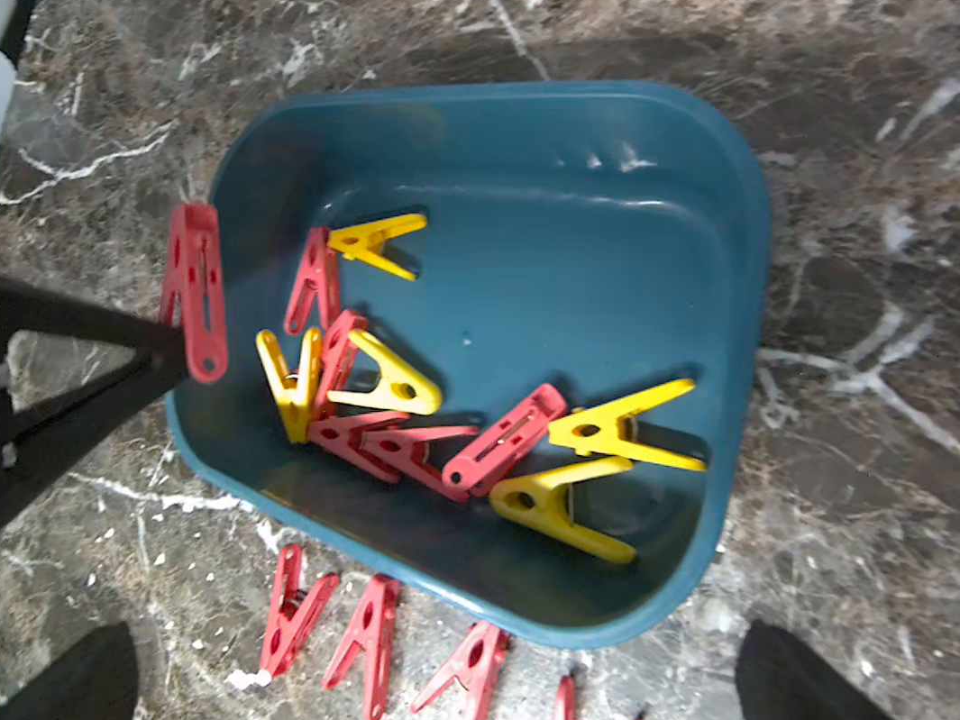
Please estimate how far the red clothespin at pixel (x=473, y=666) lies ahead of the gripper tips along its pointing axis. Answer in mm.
96 mm.
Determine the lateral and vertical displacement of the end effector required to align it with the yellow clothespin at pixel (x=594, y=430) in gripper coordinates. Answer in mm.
Right 63 mm / down 61 mm.
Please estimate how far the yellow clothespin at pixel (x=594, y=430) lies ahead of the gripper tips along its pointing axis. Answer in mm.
132 mm.
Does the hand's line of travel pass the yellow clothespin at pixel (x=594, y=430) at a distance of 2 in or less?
Nope.
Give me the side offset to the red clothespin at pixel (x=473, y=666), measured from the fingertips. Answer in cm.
Right 1.6 cm.
